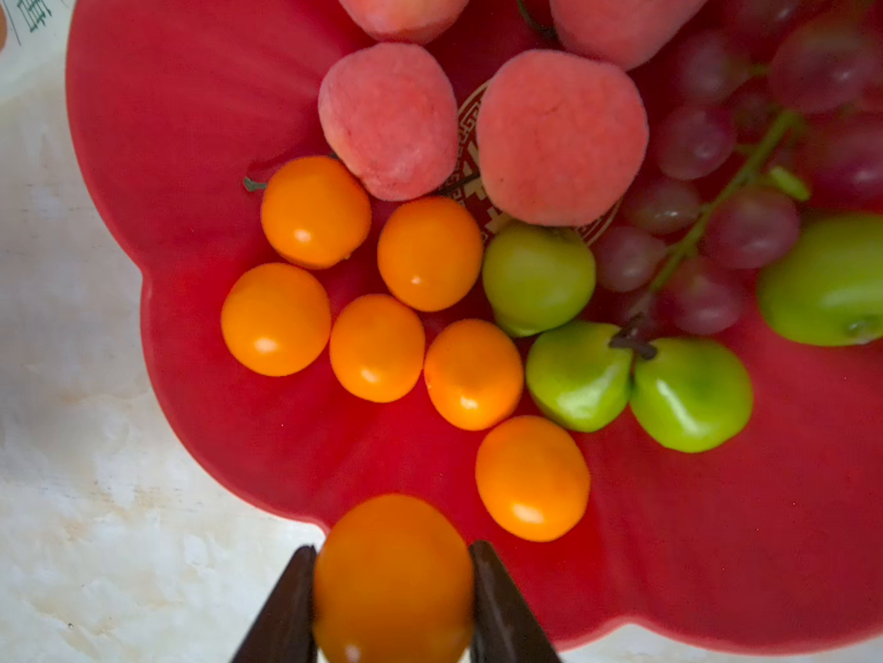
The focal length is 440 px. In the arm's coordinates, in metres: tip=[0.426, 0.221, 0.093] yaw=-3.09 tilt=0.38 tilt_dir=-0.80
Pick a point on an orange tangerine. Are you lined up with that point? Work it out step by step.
Orange tangerine: pixel (392, 614)
Where the gripper would land: (390, 568)
Gap right in the picture ≈ 0.005 m
Gap up in the picture ≈ 0.007 m, after correcting for the viewing angle (in raw pixels, the point is below the landing spot)
Picture right, in the arm's axes = (cos(yaw), sin(yaw)) = (cos(-3.09), sin(-3.09)) = (-0.999, -0.052)
Picture up, in the arm's axes = (-sin(yaw), cos(yaw)) = (0.052, -0.999)
Move = gap right × picture right + gap up × picture up = 0.005 × (-0.999, -0.052) + 0.007 × (0.052, -0.999) = (-0.005, -0.007) m
Goal = tip + move = (0.426, 0.221) + (-0.005, -0.007) = (0.421, 0.214) m
Distance to move = √((-0.005)² + (-0.007)²) = 0.009 m
Lined up (within 0.02 m)? 0.009 < 0.02, so yes
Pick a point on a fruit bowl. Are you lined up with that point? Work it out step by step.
Fruit bowl: pixel (193, 118)
Where the gripper would land: (390, 568)
Gap right in the picture ≈ -0.073 m
Gap up in the picture ≈ 0.099 m
Picture right, in the arm's axes = (cos(yaw), sin(yaw)) = (cos(-3.09), sin(-3.09)) = (-0.999, -0.052)
Picture up, in the arm's axes = (-sin(yaw), cos(yaw)) = (0.052, -0.999)
Move = gap right × picture right + gap up × picture up = -0.073 × (-0.999, -0.052) + 0.099 × (0.052, -0.999) = (0.078, -0.095) m
Goal = tip + move = (0.426, 0.221) + (0.078, -0.095) = (0.504, 0.126) m
Distance to move = √(0.078² + (-0.095)²) = 0.123 m
Lined up (within 0.02 m)? 0.123 ≥ 0.02, so no
